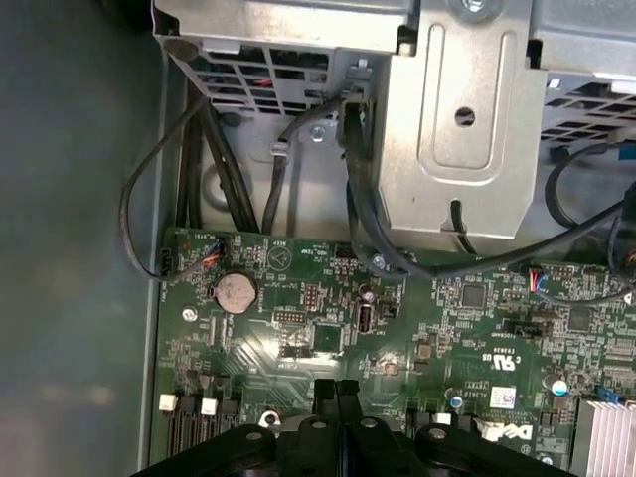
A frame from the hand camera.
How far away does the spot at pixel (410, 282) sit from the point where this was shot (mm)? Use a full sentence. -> From the lens, the spot at pixel (410, 282) is about 205 mm away.
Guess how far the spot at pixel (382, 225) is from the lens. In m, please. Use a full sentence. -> Along the camera's viewing axis, the spot at pixel (382, 225) is 0.132 m out.
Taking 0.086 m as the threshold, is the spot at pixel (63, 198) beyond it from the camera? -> Yes.
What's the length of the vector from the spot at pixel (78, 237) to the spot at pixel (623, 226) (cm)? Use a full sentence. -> Between the spot at pixel (78, 237) and the spot at pixel (623, 226), the distance is 26.5 cm.
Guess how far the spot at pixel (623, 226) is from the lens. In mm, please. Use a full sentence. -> From where the picture was taken, the spot at pixel (623, 226) is about 216 mm away.
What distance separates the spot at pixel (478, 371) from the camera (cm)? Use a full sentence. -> From the lens, the spot at pixel (478, 371) is about 20.7 cm away.
